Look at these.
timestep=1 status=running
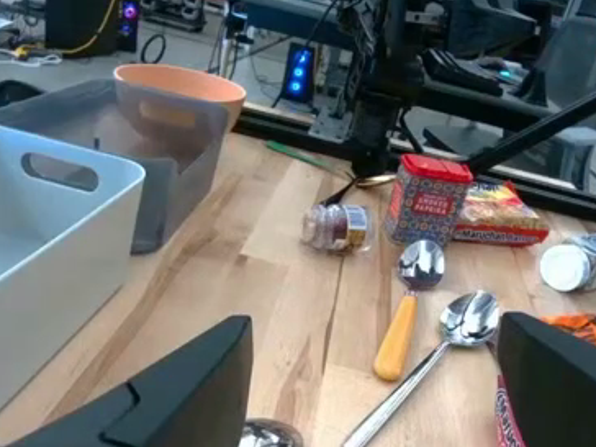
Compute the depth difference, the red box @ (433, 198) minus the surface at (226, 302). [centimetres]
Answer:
12.5
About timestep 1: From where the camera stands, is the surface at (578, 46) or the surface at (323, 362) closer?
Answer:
surface at (323, 362)
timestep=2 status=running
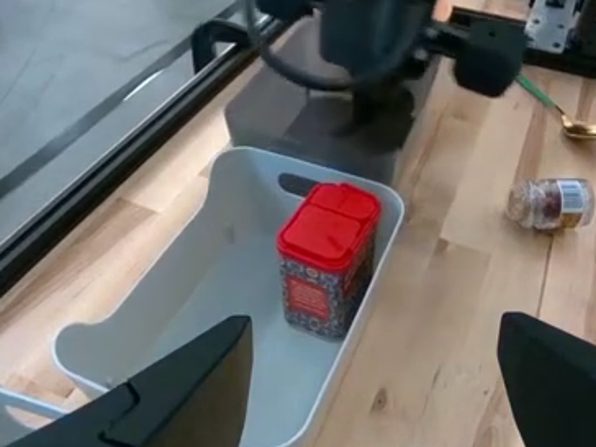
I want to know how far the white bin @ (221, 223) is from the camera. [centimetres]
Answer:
40.3
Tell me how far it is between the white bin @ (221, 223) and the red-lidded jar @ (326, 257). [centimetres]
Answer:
12.6
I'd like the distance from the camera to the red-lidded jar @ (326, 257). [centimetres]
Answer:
30.2
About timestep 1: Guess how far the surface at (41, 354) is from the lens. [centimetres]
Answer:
28.9
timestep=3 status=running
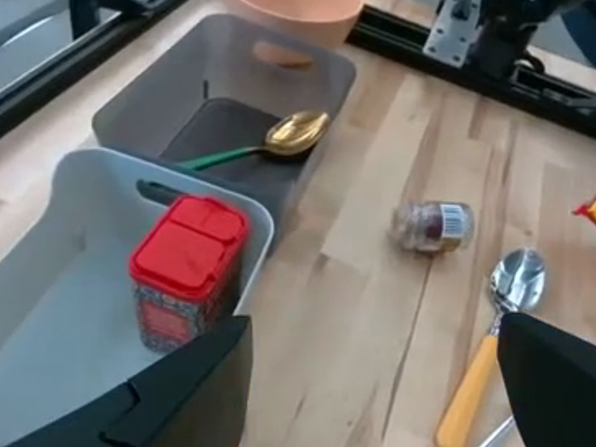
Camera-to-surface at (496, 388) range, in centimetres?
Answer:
36.2
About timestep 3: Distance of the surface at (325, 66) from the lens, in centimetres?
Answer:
47.2
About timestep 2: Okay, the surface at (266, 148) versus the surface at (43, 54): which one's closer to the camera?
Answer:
surface at (266, 148)
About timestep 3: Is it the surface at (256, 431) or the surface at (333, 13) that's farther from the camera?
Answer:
surface at (333, 13)
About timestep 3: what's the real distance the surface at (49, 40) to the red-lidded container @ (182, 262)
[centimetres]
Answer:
213.6
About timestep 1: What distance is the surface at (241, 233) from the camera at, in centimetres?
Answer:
48.4
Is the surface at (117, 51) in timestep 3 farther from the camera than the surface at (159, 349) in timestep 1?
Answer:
Yes.
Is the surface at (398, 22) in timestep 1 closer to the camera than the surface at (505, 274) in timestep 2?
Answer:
No.
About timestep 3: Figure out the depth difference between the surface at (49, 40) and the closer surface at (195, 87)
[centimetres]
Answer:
160.7
